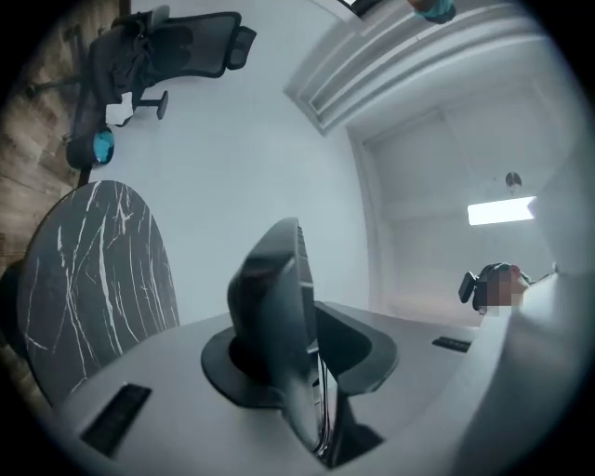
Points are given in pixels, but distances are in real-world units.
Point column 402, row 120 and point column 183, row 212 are 277 cm apart.
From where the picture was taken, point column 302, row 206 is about 111 cm away.
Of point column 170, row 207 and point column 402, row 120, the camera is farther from point column 402, row 120.
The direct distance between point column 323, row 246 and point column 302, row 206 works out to 39 cm.
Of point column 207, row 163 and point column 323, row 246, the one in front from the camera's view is point column 207, row 163.
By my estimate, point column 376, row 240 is 195 cm from the camera.
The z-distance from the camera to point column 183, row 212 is 68 cm.
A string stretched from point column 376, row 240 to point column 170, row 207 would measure 234 cm.
